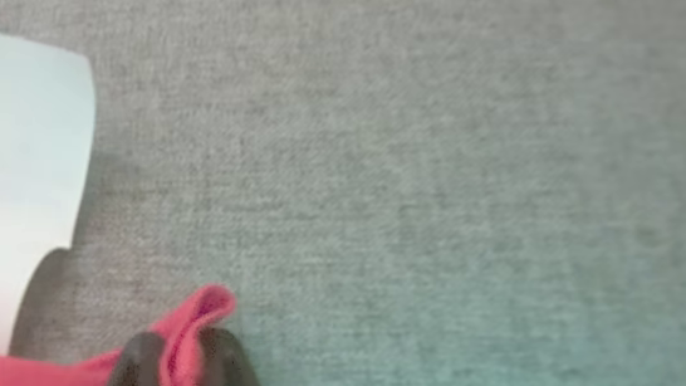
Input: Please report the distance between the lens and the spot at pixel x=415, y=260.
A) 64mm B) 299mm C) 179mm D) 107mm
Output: D)
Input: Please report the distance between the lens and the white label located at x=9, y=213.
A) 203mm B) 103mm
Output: B)
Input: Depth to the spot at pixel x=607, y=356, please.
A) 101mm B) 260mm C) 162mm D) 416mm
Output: A)
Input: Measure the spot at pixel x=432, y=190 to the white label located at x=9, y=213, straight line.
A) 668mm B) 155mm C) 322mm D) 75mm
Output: D)
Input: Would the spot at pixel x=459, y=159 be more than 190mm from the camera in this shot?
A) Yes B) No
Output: B)
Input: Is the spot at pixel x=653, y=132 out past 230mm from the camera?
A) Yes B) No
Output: B)
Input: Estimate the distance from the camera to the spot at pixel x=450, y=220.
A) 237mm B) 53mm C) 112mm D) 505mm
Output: C)
